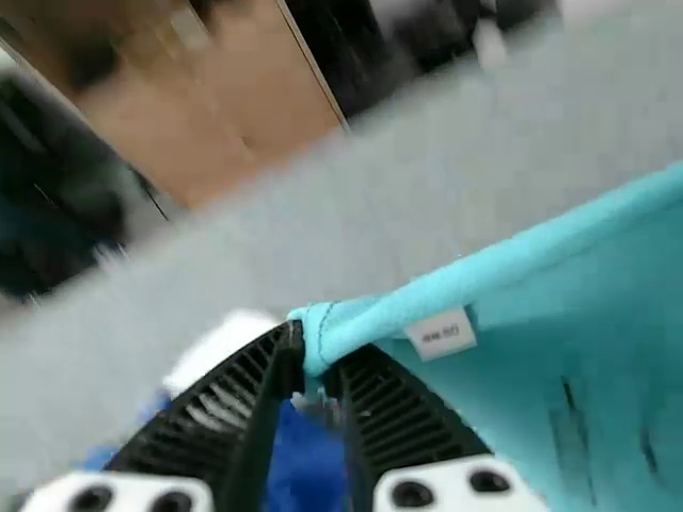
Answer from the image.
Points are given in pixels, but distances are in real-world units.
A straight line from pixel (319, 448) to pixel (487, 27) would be 126.4 centimeters long.
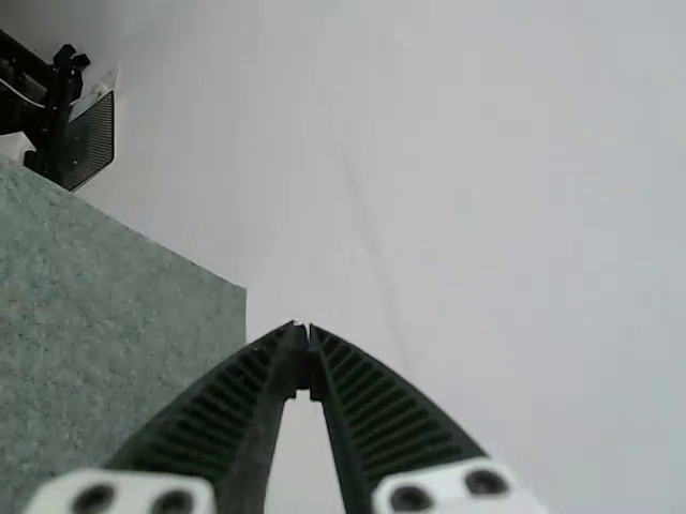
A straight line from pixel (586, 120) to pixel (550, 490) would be 21.1 centimeters long.
